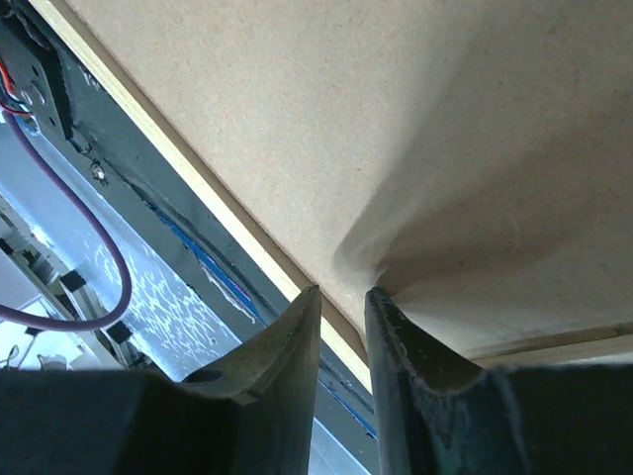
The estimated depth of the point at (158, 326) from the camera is 476 mm.
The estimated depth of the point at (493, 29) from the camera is 78 mm.
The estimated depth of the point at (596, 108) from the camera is 73 mm.
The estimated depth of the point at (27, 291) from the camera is 1987 mm.
